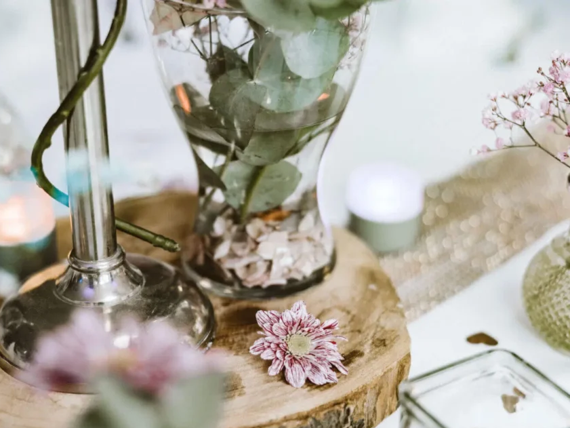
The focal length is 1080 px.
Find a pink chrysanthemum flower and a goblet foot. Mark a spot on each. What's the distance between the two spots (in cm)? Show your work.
Pink chrysanthemum flower: at (116, 357), depth: about 43.6 cm
Goblet foot: at (102, 296), depth: about 46.9 cm
Offset across the image: about 2.5 cm
Depth offset = 46.9 - 43.6 = 3.3 cm
Straight-line distance = sqrt(offset across the image^2 + depth offset^2) = sqrt(2.5^2 + 3.3^2) = 4.1 cm
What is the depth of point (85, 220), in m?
0.456
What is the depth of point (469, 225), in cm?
63.5
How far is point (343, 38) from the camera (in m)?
0.457
